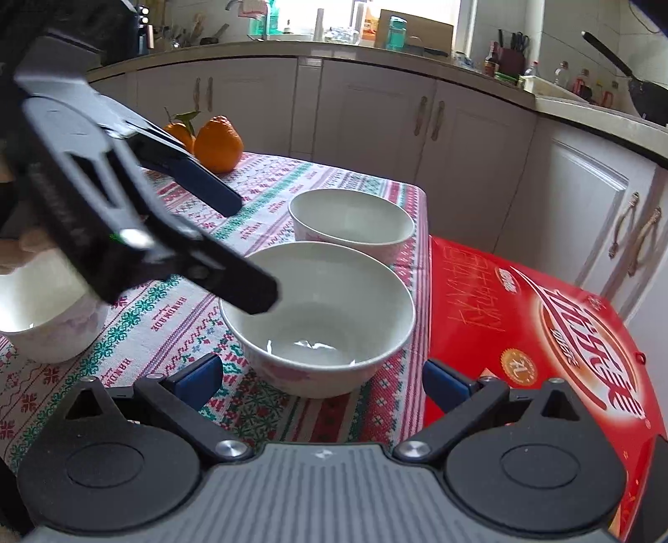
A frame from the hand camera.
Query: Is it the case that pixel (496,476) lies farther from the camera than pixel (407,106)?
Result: No.
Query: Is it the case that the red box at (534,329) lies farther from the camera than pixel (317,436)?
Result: Yes.
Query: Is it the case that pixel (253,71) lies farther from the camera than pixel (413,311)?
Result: Yes.
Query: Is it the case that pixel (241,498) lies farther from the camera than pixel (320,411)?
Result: No.
